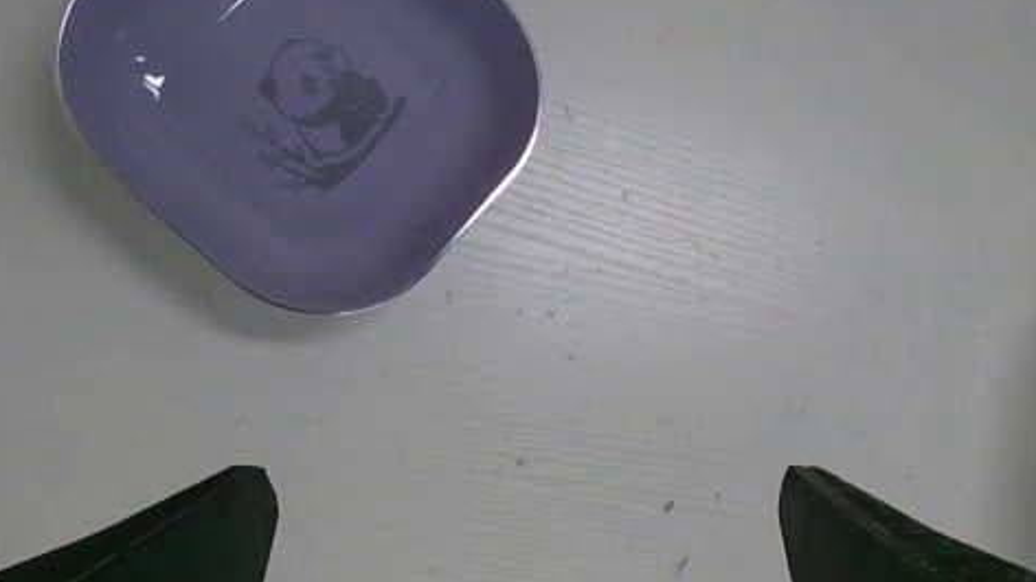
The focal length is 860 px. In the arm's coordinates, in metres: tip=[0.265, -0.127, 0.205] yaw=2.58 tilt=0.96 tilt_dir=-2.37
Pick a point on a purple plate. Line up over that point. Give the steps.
Purple plate: at (295, 71)
Going straight down, the gripper lands at: (383, 448)
Gap right in the image ≈ -0.035 m
Gap up in the image ≈ 0.141 m
Image right, in the arm's axes = (cos(yaw), sin(yaw)) = (cos(2.58), sin(2.58)) = (-0.846, 0.533)
Image up, in the arm's axes = (-sin(yaw), cos(yaw)) = (-0.533, -0.846)
Move = gap right × image right + gap up × image up = -0.035 × (-0.846, 0.533) + 0.141 × (-0.533, -0.846) = (-0.046, -0.138) m
Goal = tip + move = (0.265, -0.127) + (-0.046, -0.138) = (0.219, -0.265) m
Distance to move = √((-0.046)² + (-0.138)²) = 0.145 m
Lined up before moving (within 0.02 m)? 0.145 ≥ 0.02, so no
